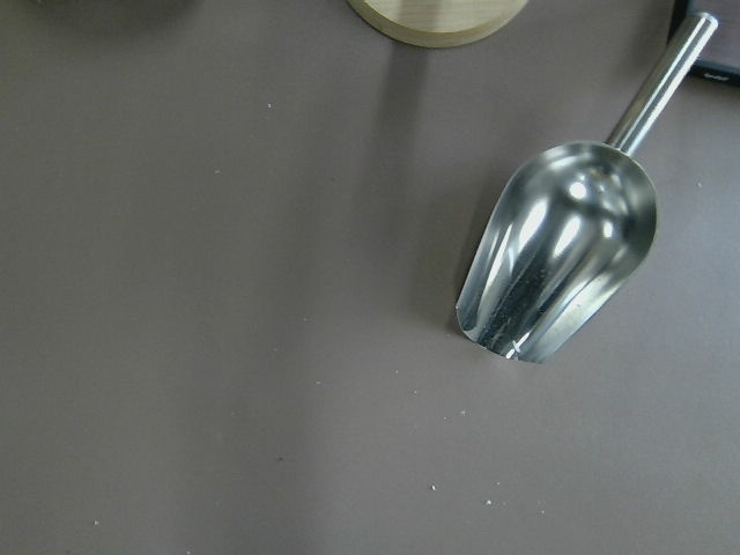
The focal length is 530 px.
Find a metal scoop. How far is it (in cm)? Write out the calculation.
Pixel: (571, 224)
Edge pixels: (555, 147), (655, 230)
Span in pixels = sqrt((655 - 555)^2 + (230 - 147)^2) = 130 px
Physical span ≈ 8.0 cm
Depth = focal length * physical span / span in pixels = 530 * 8.0 / 130 = 32.6 cm
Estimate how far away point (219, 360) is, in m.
0.361
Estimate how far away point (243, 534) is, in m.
0.362
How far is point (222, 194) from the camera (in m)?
0.360
